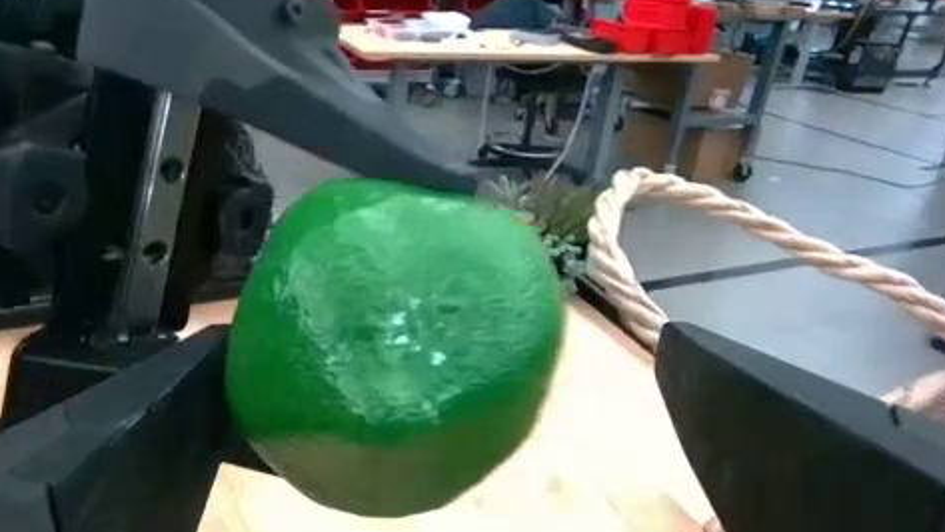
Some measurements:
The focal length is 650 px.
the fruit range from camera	8 centimetres
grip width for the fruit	4 centimetres
